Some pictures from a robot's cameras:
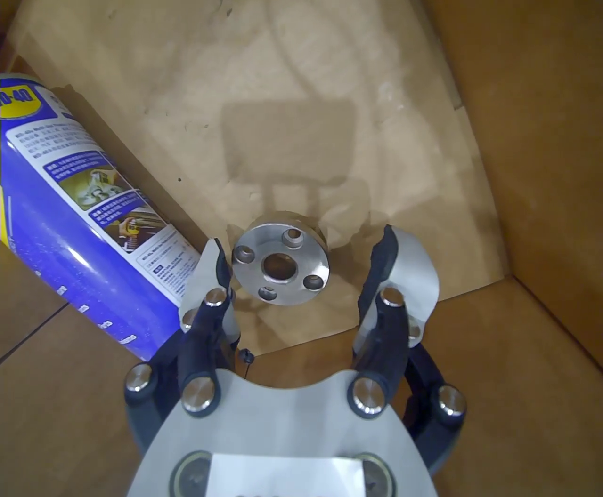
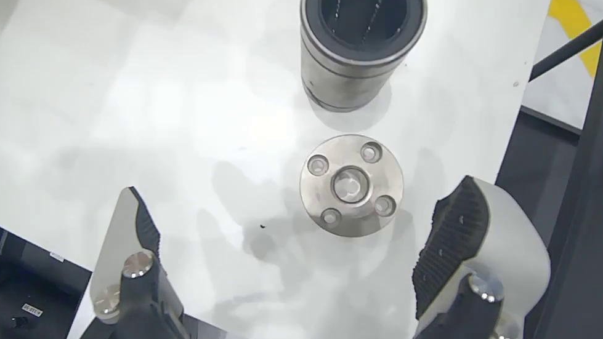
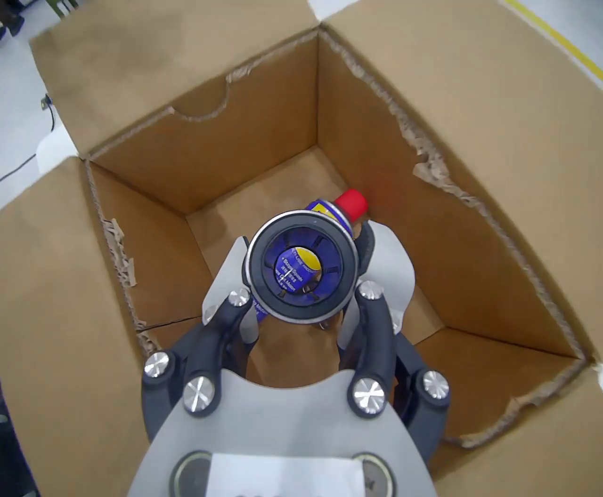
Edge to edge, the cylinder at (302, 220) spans 1.9 inches.
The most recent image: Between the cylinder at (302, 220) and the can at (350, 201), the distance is 7.2 inches.
